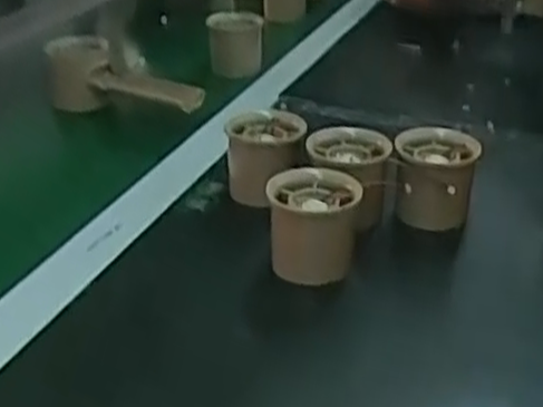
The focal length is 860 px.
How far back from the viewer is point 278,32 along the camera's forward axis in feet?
3.617

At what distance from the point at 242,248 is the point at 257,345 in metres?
0.094

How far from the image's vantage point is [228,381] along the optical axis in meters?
0.455

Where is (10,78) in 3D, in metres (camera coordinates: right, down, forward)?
(-0.504, -0.241, 1.689)

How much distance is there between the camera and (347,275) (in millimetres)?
533

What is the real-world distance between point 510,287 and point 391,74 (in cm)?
41.0

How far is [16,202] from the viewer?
1.863m

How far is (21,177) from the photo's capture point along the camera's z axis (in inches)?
72.05

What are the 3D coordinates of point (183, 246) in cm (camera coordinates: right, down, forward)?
(-5.5, 2.7, 53.7)

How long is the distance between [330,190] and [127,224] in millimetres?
143

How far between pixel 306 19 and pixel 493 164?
0.515m

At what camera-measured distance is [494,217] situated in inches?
23.30

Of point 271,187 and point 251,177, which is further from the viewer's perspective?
point 251,177

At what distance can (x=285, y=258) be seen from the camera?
0.510m

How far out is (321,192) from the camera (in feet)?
1.715

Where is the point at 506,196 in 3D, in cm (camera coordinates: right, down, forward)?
(17.0, -0.5, 61.3)

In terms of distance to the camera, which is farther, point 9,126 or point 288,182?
point 9,126

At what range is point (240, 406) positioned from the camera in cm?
44.7

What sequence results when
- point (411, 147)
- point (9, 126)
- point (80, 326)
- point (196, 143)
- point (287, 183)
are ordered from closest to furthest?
point (80, 326), point (287, 183), point (411, 147), point (196, 143), point (9, 126)

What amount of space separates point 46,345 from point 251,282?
124 mm

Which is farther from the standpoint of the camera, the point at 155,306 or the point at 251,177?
the point at 251,177

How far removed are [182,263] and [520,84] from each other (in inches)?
17.59

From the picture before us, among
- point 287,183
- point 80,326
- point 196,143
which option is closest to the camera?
point 80,326
